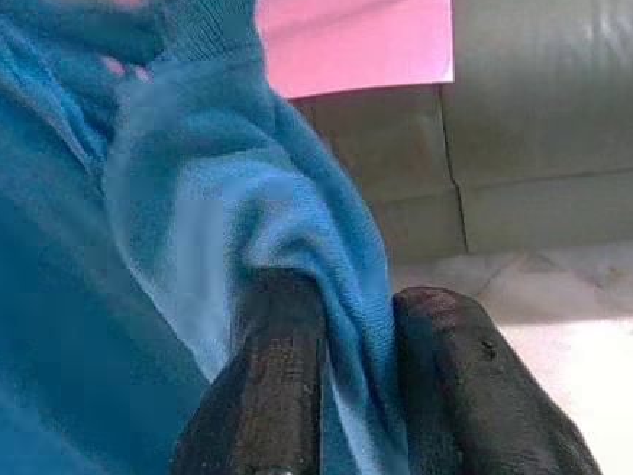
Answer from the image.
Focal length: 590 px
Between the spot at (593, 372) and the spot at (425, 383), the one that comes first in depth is the spot at (425, 383).
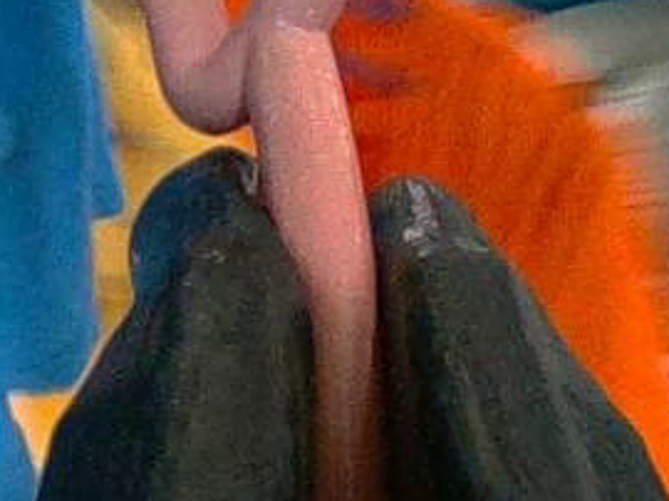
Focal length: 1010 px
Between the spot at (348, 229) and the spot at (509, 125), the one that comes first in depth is the spot at (348, 229).
